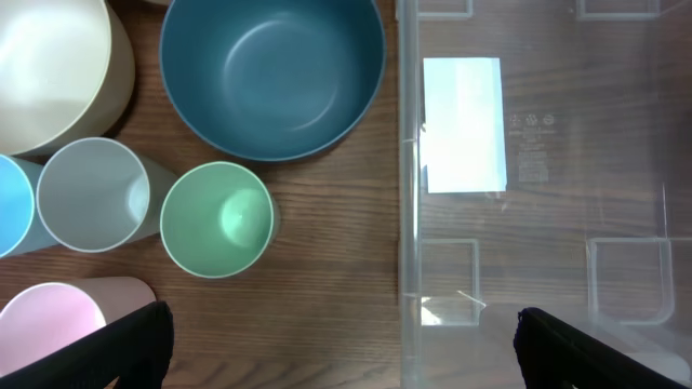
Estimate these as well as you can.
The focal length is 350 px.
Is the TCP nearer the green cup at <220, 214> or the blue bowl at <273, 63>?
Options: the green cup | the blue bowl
the green cup
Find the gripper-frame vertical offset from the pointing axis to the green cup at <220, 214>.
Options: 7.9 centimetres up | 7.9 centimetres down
7.9 centimetres down
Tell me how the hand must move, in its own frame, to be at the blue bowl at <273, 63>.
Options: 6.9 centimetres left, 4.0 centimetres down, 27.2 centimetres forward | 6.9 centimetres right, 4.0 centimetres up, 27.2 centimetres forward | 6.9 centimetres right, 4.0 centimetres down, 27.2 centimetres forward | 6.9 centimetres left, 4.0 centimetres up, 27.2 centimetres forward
6.9 centimetres left, 4.0 centimetres up, 27.2 centimetres forward
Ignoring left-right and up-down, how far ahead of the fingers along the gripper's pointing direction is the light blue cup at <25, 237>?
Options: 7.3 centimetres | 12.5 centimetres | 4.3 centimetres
12.5 centimetres
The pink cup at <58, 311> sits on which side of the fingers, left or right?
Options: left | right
left
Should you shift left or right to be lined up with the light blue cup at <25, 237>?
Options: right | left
left
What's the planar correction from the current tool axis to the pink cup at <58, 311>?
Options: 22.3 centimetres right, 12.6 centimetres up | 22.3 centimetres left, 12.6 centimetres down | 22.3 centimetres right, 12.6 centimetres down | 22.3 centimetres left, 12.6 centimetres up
22.3 centimetres left, 12.6 centimetres down
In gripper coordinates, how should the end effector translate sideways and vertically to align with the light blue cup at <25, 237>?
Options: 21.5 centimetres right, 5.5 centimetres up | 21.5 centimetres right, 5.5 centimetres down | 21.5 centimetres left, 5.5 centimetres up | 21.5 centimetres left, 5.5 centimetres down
21.5 centimetres left, 5.5 centimetres down
